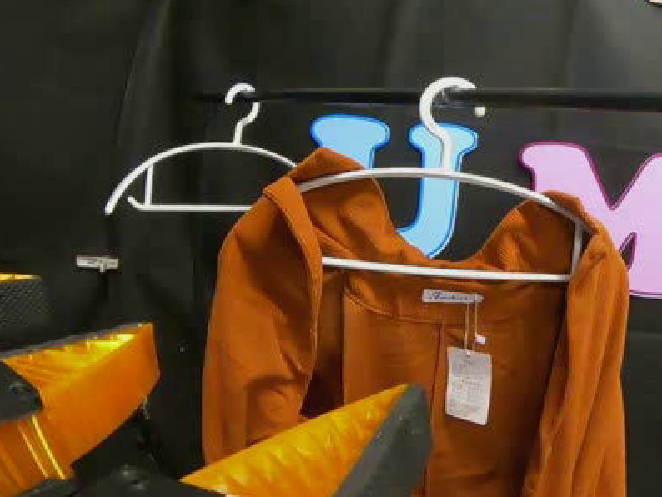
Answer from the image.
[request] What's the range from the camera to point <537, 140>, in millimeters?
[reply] Point <537, 140> sits about 889 millimeters away.
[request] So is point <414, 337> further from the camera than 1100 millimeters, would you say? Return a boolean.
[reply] false
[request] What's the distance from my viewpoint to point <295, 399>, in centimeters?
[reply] I'd estimate 49.7 centimeters.
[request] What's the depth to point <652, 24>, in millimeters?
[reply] Estimated at 810 millimeters.
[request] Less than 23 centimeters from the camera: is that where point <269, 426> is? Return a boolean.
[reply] false
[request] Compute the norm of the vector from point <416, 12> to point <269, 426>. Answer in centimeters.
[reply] Roughly 87.6 centimeters in a straight line.
